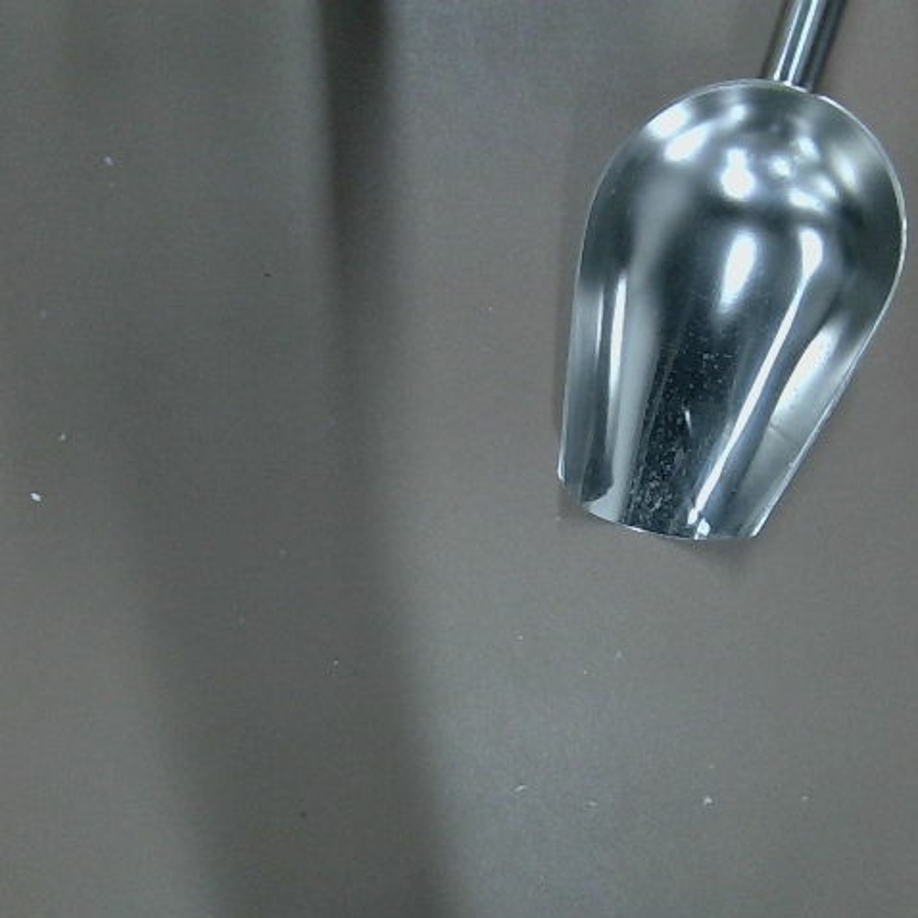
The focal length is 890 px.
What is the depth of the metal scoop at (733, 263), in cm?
27.9
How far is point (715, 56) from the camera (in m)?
0.300
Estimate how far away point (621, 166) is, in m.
0.274
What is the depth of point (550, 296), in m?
0.308
